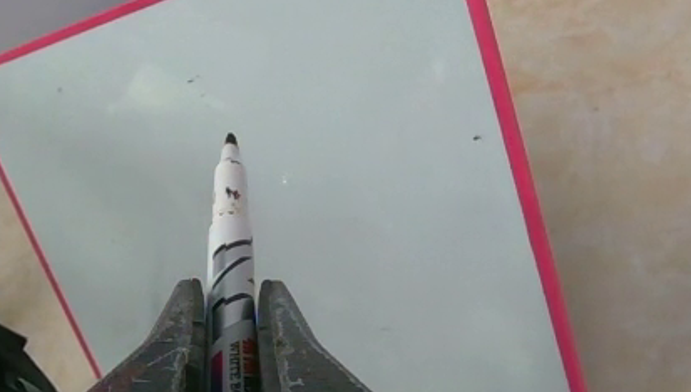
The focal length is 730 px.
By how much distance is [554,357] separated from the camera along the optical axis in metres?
0.326

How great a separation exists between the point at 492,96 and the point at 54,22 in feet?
2.578

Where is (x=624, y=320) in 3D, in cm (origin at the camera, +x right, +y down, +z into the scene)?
(15.0, 6.8, 41.4)

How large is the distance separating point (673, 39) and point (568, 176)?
11.5 cm

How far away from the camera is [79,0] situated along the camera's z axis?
927mm

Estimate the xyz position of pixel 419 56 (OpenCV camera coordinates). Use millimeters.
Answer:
(29, -57, 303)

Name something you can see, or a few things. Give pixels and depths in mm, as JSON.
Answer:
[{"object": "white marker", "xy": [228, 228], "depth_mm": 153}]

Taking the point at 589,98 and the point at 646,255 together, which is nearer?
the point at 646,255

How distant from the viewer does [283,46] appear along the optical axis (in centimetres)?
33.5

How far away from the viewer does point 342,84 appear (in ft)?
1.076

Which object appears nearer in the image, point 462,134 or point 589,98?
point 462,134

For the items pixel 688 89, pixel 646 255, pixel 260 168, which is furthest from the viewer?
pixel 688 89

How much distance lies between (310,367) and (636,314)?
357 mm

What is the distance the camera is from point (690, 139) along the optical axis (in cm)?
45.0

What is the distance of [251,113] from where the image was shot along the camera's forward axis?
359 millimetres

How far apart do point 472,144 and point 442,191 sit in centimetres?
2.6

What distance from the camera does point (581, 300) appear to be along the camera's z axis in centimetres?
43.2

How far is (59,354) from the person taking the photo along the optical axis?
2.110 ft
